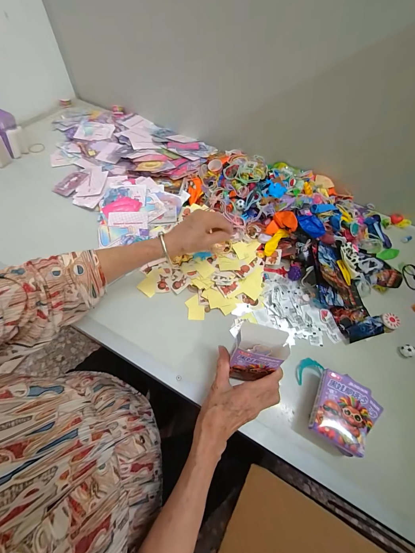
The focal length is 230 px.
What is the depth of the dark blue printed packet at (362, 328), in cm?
43.3
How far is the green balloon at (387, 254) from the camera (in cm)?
54.6
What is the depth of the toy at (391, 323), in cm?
43.7
